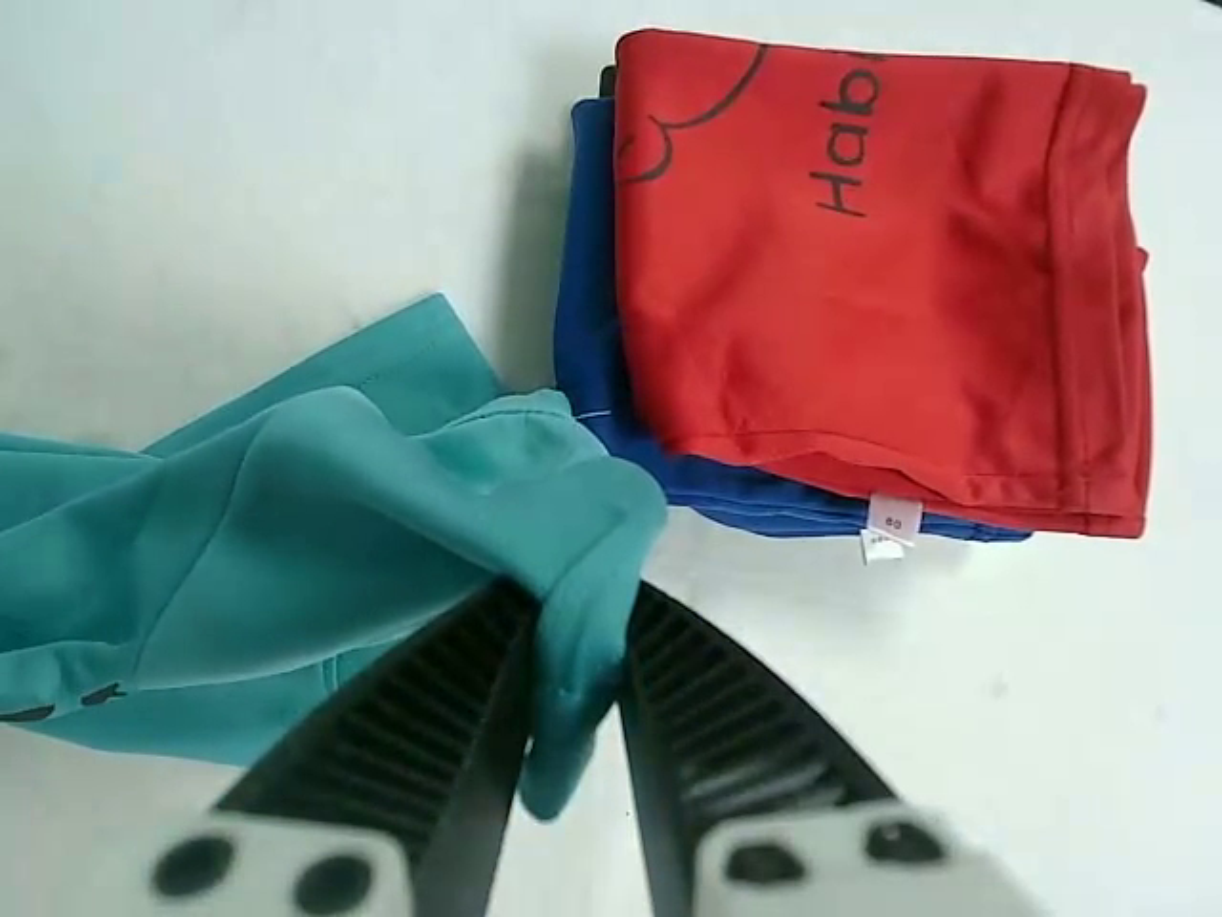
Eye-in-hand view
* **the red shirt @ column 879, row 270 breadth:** 6.1 inches
